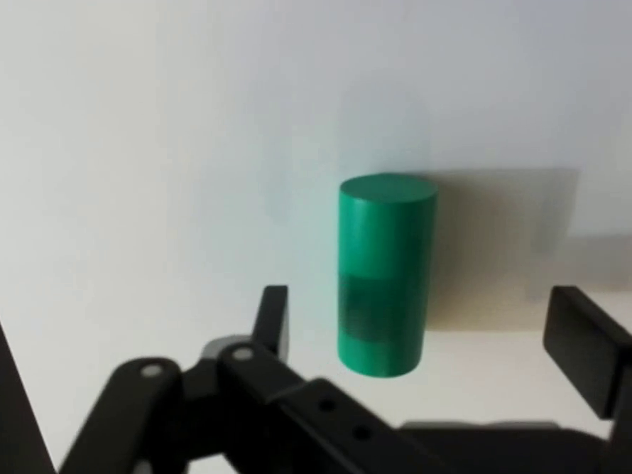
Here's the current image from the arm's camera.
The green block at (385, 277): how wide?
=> 28 millimeters.
